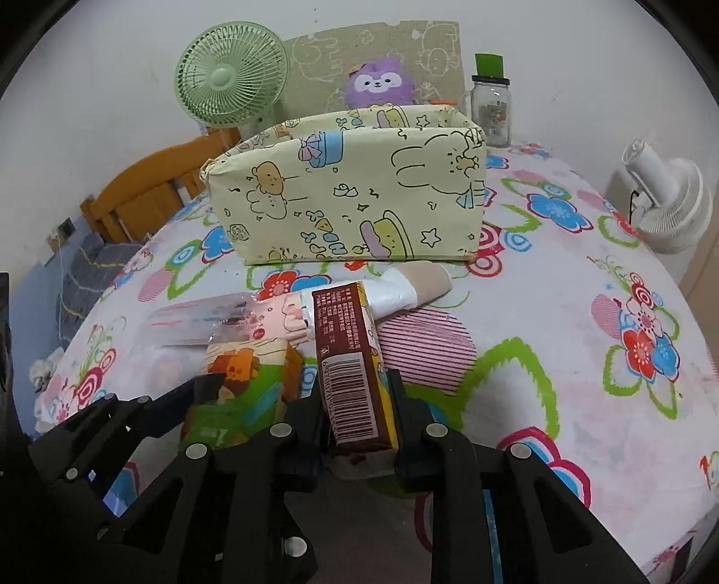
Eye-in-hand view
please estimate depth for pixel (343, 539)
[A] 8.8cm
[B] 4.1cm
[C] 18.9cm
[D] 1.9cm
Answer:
A
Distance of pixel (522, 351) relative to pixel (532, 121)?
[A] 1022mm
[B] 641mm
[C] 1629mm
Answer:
B
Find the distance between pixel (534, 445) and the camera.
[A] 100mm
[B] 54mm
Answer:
A
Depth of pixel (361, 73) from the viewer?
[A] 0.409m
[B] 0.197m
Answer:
A
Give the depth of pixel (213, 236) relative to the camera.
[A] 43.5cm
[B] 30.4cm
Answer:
B
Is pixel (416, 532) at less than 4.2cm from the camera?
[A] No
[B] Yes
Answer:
A
